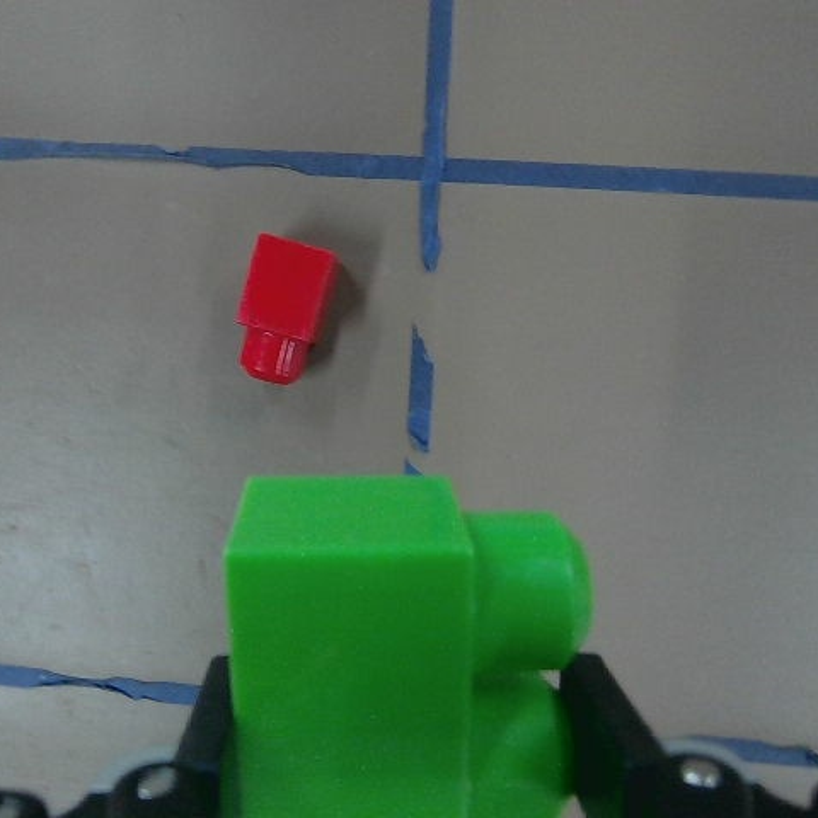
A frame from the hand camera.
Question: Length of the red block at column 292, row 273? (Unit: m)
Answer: 0.055 m

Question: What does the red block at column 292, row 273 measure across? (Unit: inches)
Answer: 1.3 in

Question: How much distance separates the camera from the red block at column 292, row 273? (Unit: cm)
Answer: 31.0 cm

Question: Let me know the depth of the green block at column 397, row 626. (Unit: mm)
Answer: 126 mm

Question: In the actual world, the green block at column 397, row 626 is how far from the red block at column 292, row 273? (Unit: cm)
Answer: 20.6 cm

